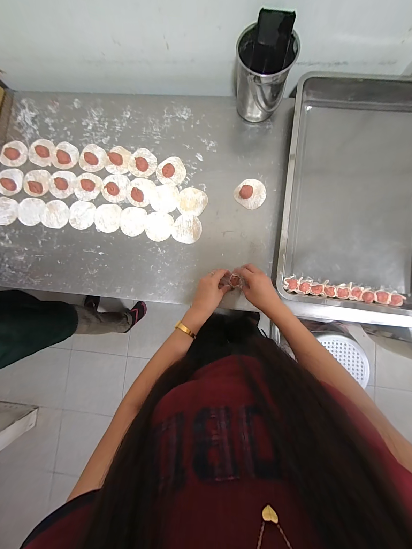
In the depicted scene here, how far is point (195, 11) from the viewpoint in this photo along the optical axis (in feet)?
1.431

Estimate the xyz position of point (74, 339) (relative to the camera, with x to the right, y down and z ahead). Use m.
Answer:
(-0.866, 0.429, 1.285)

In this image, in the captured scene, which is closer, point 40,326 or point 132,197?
point 132,197

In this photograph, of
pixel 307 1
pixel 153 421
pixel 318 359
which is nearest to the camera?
pixel 153 421

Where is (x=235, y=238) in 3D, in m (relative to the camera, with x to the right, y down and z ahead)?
(0.081, -0.099, 0.527)

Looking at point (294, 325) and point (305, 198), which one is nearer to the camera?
point (294, 325)

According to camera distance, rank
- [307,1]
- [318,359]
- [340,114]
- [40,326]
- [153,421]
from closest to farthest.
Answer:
[153,421] → [318,359] → [307,1] → [340,114] → [40,326]

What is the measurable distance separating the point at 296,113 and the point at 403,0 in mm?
249

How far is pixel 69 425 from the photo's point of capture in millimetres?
1307

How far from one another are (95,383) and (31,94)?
4.957 feet

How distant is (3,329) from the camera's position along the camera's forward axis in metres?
0.627

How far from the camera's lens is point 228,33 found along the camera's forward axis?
46.5cm

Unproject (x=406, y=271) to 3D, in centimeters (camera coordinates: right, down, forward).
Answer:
(51.0, -0.8, 49.5)

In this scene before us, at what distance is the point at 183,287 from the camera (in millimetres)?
528

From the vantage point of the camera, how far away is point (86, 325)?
91.3 cm

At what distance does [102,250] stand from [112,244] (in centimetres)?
3.1

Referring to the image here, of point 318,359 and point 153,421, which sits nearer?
point 153,421

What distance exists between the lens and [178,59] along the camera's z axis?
20.26 inches

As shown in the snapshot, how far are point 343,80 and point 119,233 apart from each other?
0.753m

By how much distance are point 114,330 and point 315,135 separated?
3.853ft

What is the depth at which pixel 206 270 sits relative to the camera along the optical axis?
524 mm

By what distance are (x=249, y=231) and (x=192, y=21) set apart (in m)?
0.497

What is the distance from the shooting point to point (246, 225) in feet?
1.734
